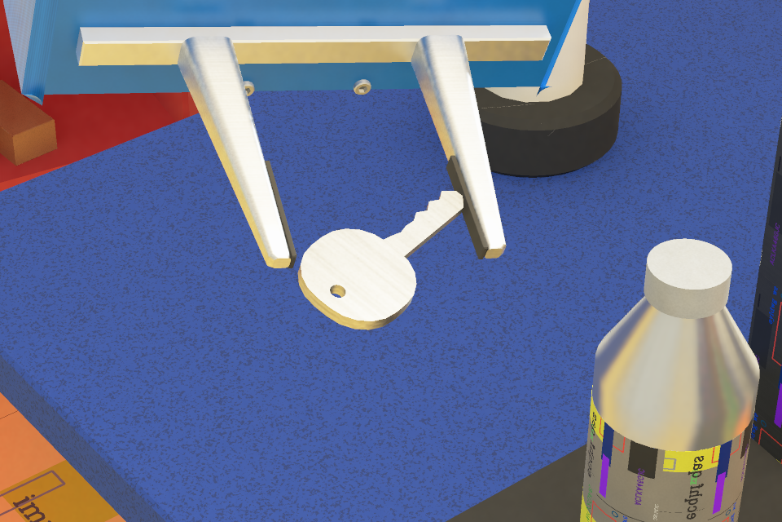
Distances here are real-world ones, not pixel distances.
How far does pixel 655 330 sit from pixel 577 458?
153 mm

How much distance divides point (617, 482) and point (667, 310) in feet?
0.25

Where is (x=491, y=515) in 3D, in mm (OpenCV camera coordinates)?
(41, 104, 844)

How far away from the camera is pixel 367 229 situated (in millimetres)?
1003

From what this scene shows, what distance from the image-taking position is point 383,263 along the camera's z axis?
1.666 feet

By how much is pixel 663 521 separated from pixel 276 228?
30.6 centimetres

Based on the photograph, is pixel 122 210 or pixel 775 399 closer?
pixel 775 399

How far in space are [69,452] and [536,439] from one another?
20.4 cm

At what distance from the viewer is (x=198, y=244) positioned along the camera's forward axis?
0.99 m

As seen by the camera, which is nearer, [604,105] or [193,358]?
[193,358]

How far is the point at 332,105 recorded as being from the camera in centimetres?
109.2

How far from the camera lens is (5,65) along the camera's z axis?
7.753ft

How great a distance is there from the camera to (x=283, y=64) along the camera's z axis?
562 mm

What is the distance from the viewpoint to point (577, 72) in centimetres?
103.7

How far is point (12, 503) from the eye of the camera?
1.85m

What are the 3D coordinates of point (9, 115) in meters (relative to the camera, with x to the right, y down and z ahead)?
(-0.421, -0.160, 2.270)

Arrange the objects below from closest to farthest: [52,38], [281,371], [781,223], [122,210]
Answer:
[52,38] < [781,223] < [281,371] < [122,210]
